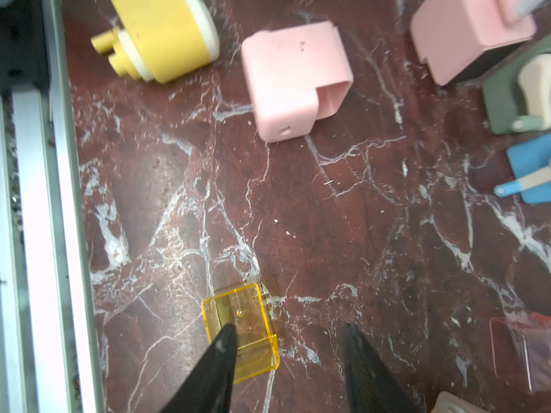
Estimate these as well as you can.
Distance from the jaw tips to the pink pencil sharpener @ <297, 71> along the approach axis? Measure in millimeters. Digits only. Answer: 133
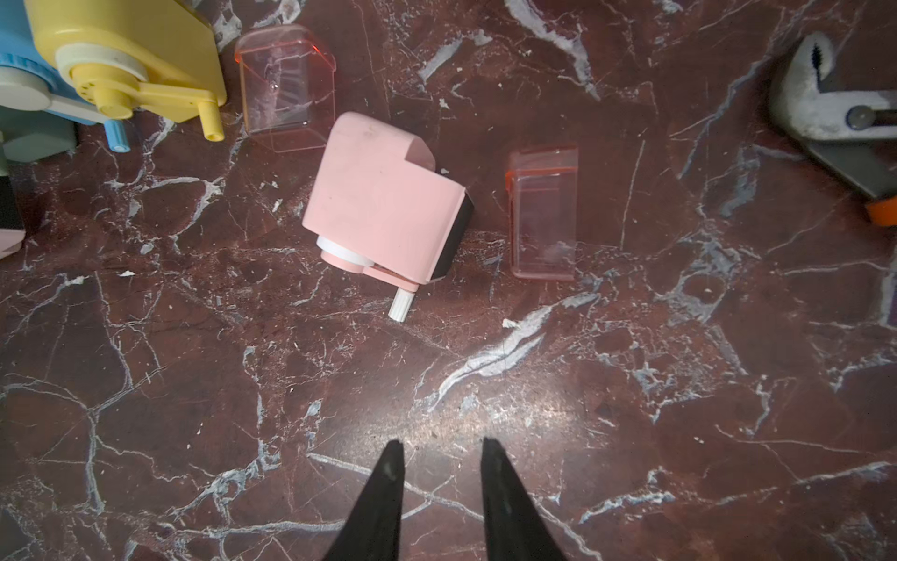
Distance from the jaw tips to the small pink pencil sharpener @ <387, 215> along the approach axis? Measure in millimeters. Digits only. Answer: 90
